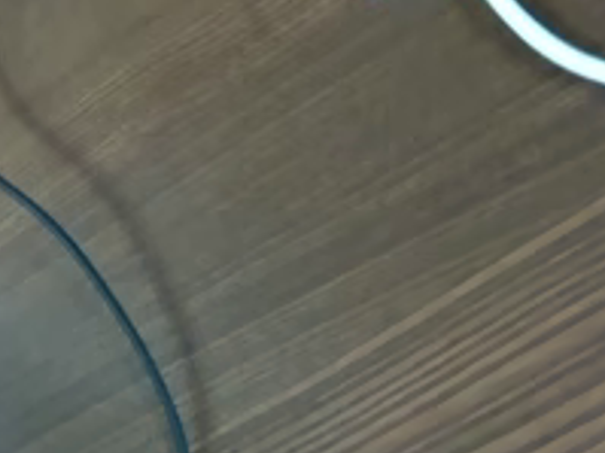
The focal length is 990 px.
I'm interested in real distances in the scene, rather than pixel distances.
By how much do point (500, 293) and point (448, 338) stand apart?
24 mm

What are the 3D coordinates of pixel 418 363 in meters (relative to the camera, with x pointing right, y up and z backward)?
(0.039, -0.048, -0.364)

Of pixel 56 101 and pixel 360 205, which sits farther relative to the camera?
pixel 56 101

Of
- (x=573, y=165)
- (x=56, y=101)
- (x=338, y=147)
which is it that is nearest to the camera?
(x=573, y=165)

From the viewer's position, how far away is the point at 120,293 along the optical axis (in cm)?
40.1

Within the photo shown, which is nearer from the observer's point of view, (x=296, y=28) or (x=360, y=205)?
(x=360, y=205)

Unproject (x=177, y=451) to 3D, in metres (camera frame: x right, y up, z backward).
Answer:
(-0.049, -0.086, -0.379)

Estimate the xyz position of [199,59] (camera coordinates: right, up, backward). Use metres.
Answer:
(-0.045, 0.071, -0.417)

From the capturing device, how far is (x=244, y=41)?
41.3 cm

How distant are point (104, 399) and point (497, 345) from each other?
15.1 centimetres

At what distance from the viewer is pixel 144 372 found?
1.278 feet

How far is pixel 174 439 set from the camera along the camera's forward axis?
0.38 m

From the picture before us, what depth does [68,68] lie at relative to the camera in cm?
43.4

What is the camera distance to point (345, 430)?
0.36 m

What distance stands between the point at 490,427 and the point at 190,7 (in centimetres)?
20.9

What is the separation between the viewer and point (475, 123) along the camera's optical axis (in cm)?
37.8

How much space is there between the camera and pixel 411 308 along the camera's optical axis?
0.37m

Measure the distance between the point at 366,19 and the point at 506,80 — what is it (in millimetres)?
60

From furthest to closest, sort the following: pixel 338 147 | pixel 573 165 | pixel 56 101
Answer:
pixel 56 101 > pixel 338 147 > pixel 573 165

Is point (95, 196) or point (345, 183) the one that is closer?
point (345, 183)

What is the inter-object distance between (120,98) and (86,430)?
14.1 cm

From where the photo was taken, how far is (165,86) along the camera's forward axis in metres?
0.42
